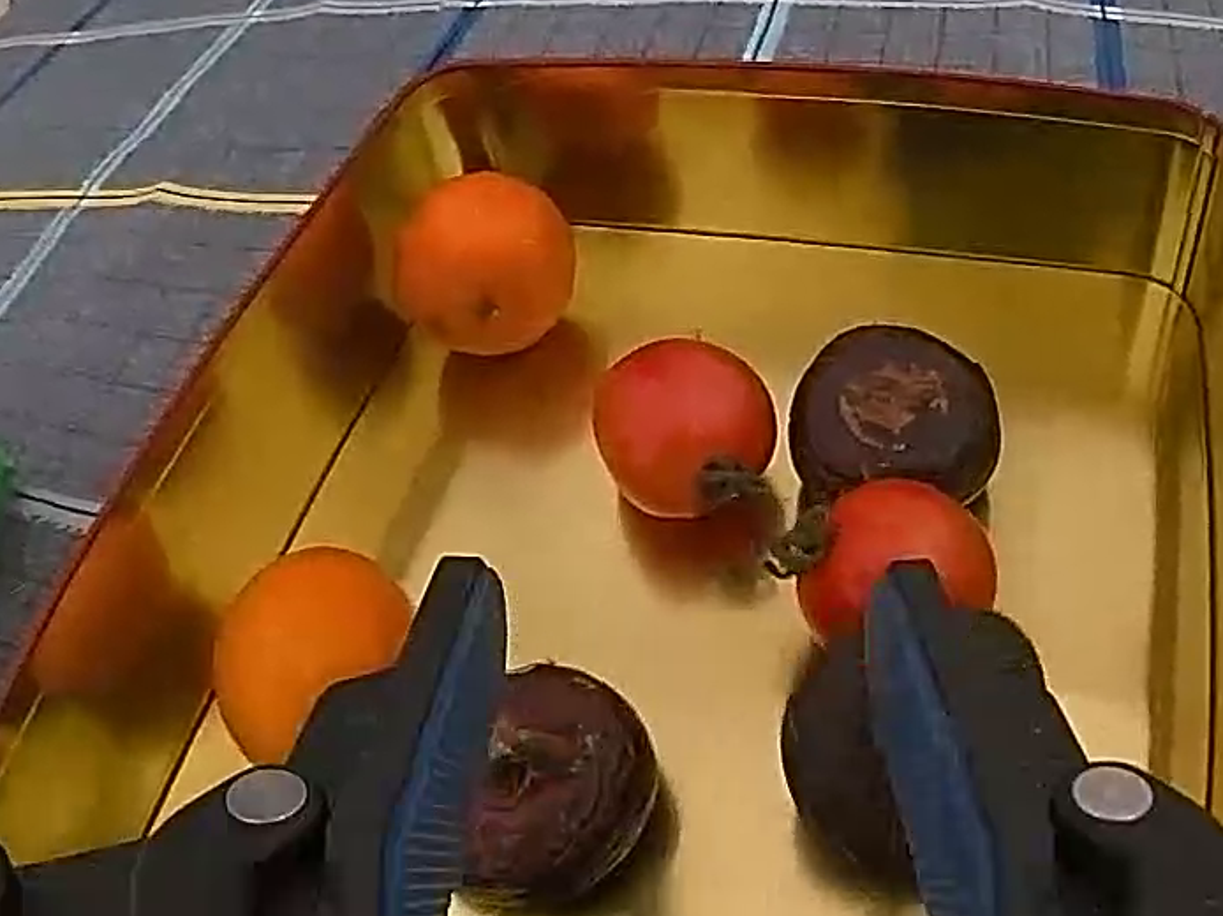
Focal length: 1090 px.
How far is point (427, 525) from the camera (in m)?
0.210
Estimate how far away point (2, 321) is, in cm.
27.8
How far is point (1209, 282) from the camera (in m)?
0.198
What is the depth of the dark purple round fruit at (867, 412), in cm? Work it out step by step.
Actual size ≈ 3.7 cm
Endpoints: (788, 412), (998, 414)
Size in pixels = √((998 - 788)² + (414 - 412)²) = 210 px
Depth = focal length × actual size / size in pixels = 1090 × 3.7 / 210 = 19.2 cm
